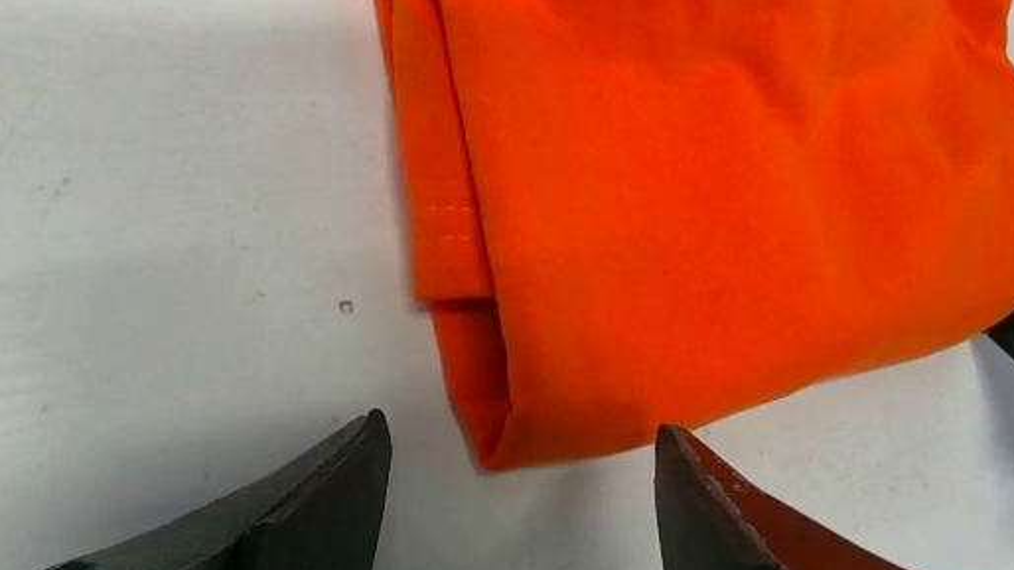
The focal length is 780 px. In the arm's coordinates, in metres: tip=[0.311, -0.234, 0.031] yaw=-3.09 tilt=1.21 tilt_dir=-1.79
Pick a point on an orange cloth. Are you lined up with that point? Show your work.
Orange cloth: at (734, 158)
Where the gripper would land if lowered vertically: (502, 440)
Gap right in the picture ≈ 0.056 m
Gap up in the picture ≈ 0.072 m
Picture right, in the arm's axes = (cos(yaw), sin(yaw)) = (cos(-3.09), sin(-3.09)) = (-0.999, -0.052)
Picture up, in the arm's axes = (-sin(yaw), cos(yaw)) = (0.052, -0.999)
Move = gap right × picture right + gap up × picture up = 0.056 × (-0.999, -0.052) + 0.072 × (0.052, -0.999) = (-0.052, -0.075) m
Target = tip + move = (0.311, -0.234) + (-0.052, -0.075) = (0.259, -0.309) m
Distance to move = √((-0.052)² + (-0.075)²) = 0.091 m
Lined up (within 0.02 m)? 0.091 ≥ 0.02, so no
